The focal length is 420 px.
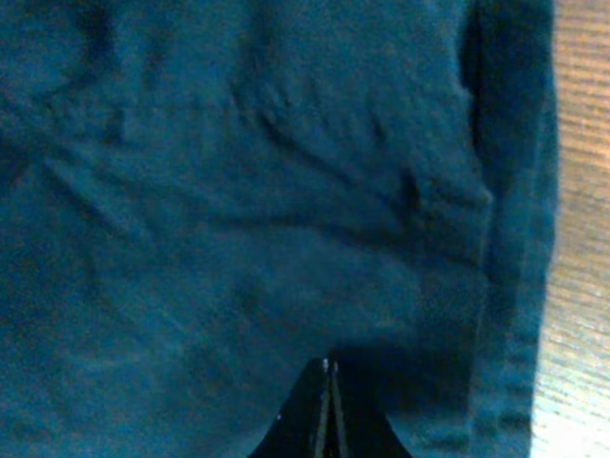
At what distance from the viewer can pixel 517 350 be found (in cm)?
10.2

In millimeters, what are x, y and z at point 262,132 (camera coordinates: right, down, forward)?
(-12, -27, 118)

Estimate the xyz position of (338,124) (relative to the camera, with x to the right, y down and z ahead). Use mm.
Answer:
(9, -28, 111)

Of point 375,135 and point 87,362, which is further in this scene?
point 87,362

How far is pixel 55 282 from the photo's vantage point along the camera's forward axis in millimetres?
142

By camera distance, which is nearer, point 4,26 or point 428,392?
point 428,392

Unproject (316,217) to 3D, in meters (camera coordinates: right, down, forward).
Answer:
(0.003, -0.003, 0.115)

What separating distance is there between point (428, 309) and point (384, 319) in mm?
12

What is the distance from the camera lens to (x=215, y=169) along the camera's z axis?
123 mm

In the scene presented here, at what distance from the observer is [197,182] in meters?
0.125

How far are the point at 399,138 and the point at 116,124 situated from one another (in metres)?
0.085

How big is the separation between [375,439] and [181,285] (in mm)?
84

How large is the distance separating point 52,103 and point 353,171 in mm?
99

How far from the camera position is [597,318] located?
0.318 ft

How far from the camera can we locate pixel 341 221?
11.3cm

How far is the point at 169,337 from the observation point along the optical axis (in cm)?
13.0

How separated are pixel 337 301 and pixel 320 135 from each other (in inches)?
1.76

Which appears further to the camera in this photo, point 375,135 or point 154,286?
point 154,286

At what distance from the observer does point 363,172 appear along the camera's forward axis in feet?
0.362

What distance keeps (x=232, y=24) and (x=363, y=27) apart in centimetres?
3.7

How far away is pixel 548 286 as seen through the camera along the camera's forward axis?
100 millimetres
